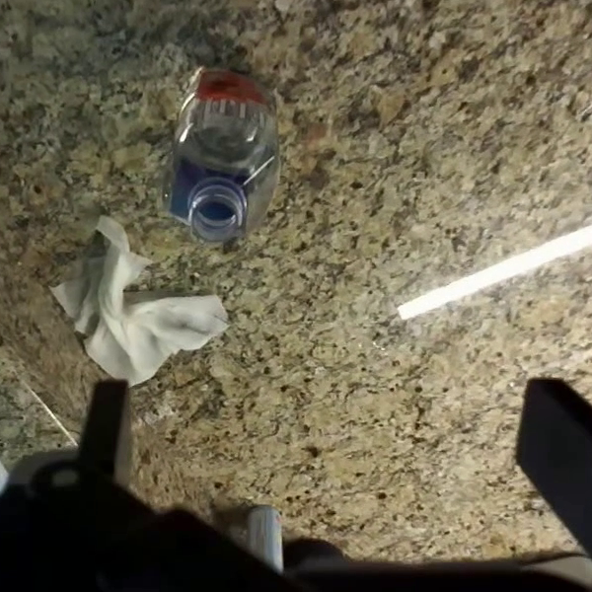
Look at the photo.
- From the camera's view, the crumpled white tissue at pixel (137,320) is not on which side of the bottle at pixel (230,147): right or left?
- right
- Which would a vertical shutter slit moving right-to-left across the frame expose last, the bottle at pixel (230,147) or the crumpled white tissue at pixel (137,320)?
- the crumpled white tissue
